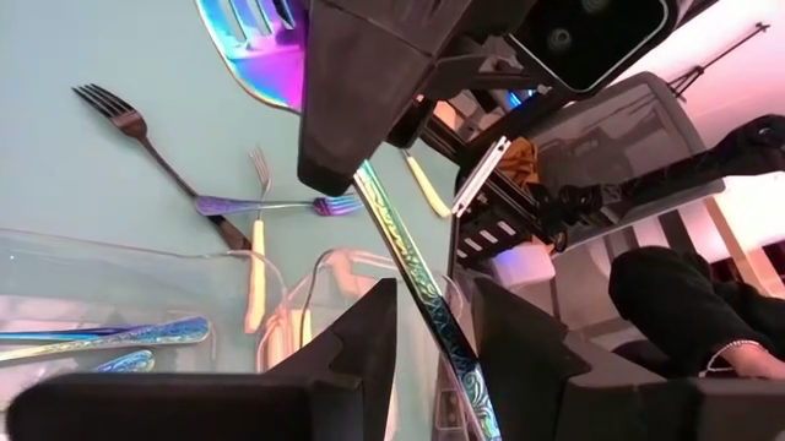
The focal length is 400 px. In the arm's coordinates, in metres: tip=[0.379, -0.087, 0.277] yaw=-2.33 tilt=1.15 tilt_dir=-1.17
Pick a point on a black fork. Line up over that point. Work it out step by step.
Black fork: at (135, 129)
Spot straight below the gripper: (432, 293)
Gap right in the image ≈ -0.099 m
Gap up in the image ≈ 0.235 m
Image right, in the arm's axes = (cos(yaw), sin(yaw)) = (cos(-2.33), sin(-2.33)) = (-0.688, -0.725)
Image up, in the arm's axes = (-sin(yaw), cos(yaw)) = (0.725, -0.688)
Move = gap right × image right + gap up × image up = -0.099 × (-0.688, -0.725) + 0.235 × (0.725, -0.688) = (0.238, -0.090) m
Goal = tip + move = (0.379, -0.087) + (0.238, -0.090) = (0.617, -0.177) m
Distance to move = √(0.238² + (-0.090)²) = 0.254 m
Lined up already (within 0.02 m)? 0.254 ≥ 0.02, so no
